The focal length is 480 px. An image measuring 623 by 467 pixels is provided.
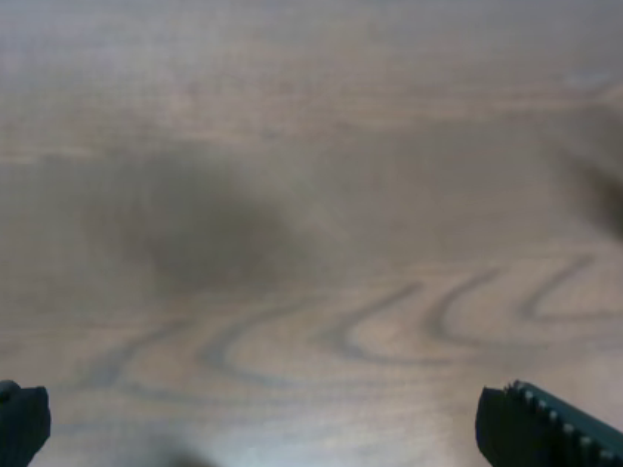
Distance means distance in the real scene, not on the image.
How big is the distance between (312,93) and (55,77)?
277 mm

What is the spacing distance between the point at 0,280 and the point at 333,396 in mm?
307

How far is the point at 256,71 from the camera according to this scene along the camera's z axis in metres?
0.536

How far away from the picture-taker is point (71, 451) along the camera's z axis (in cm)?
35.4

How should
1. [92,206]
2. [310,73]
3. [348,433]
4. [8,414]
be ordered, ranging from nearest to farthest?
1. [8,414]
2. [348,433]
3. [92,206]
4. [310,73]

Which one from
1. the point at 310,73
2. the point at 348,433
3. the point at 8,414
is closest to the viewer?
the point at 8,414

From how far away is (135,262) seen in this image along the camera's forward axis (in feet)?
1.391

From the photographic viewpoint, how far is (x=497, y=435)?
0.091 metres

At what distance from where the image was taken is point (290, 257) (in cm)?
45.5

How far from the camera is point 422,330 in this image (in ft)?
1.478

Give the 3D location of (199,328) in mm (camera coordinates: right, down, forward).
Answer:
(-98, 83, 411)

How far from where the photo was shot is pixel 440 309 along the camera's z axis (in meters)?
0.462

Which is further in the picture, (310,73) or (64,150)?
(310,73)

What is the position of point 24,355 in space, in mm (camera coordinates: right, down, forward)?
(-237, 101, 374)

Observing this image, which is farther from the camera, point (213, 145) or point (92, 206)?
point (213, 145)

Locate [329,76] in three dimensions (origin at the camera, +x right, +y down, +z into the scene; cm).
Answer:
(1.9, -17.9, 55.3)

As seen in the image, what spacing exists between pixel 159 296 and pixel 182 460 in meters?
0.137

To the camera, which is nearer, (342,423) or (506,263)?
(342,423)

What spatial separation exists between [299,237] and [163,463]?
0.229 meters

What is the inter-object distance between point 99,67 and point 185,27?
110 millimetres

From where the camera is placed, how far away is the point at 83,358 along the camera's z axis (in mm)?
383

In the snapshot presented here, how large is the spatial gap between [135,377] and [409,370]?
0.237 meters

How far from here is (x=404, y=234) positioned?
19.22 inches
